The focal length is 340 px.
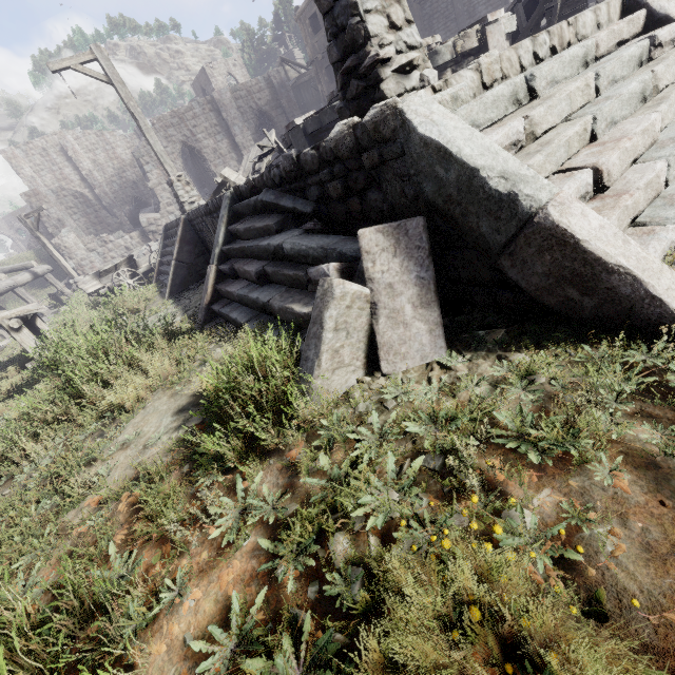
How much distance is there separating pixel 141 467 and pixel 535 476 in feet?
9.77

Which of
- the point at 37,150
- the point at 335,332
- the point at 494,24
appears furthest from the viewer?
the point at 37,150

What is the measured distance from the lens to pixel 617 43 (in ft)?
11.3

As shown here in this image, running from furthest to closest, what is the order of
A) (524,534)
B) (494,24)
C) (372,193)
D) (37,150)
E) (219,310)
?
(37,150) > (494,24) > (219,310) > (372,193) > (524,534)

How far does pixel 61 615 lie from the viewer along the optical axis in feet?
5.74

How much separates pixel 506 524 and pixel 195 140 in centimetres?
2967

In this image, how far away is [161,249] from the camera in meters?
11.9

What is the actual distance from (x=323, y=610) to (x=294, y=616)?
0.12 metres

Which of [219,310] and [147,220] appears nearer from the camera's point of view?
[219,310]

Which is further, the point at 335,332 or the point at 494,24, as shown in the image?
the point at 494,24

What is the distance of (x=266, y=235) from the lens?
4.37 metres

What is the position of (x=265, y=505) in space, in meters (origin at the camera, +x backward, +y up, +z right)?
(-1.98, -0.99, -0.42)

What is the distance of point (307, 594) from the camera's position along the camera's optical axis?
150 centimetres

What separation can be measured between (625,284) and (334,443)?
1.93 meters

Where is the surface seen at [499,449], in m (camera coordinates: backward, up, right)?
(-1.72, -0.57, 0.83)

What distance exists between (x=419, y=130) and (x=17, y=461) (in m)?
5.44

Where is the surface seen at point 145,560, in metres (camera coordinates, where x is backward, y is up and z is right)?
(-2.00, -1.32, -1.14)

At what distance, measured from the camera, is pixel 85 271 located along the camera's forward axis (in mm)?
22344

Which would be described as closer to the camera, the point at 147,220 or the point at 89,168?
the point at 147,220

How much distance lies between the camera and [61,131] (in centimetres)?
3500

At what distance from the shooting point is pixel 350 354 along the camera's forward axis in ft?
8.49

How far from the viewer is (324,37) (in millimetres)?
22750

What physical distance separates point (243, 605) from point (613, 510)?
1.63 meters
